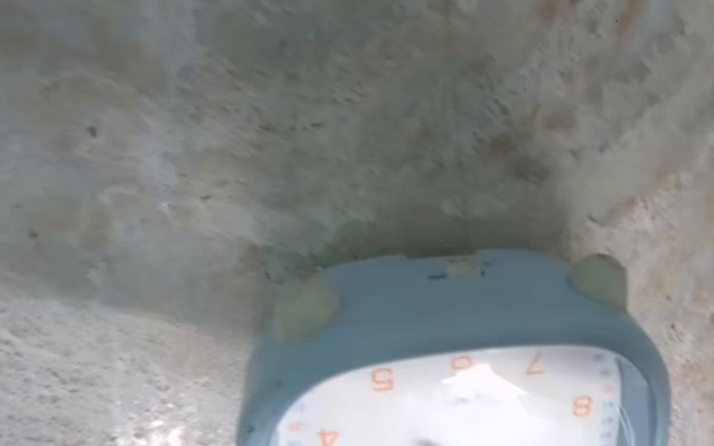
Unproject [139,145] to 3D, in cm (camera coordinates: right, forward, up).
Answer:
(-4.6, 13.5, 1.5)

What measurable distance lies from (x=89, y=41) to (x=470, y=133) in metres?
0.08

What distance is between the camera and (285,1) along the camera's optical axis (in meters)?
0.13

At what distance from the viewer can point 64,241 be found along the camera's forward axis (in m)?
0.14

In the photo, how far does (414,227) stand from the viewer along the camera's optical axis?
0.14 meters

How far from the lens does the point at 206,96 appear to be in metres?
0.13

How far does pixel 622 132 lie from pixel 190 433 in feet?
0.45

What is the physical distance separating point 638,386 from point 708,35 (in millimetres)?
92

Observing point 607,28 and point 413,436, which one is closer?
point 413,436

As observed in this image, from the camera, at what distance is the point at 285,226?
5.43 inches

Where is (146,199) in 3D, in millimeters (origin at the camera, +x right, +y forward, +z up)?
(-46, 137, 4)

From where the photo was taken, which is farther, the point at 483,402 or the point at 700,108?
the point at 700,108

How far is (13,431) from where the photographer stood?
0.476ft

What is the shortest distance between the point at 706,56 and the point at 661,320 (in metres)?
0.07

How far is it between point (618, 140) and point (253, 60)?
0.09m

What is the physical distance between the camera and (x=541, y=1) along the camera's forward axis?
13.0cm

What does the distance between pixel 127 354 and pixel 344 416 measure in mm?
65

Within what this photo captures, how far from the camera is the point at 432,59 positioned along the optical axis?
132mm

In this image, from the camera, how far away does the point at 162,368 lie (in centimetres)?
14.3

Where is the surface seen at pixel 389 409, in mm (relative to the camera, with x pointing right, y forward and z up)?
(7, 105, -35)

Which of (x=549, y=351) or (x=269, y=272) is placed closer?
(x=549, y=351)
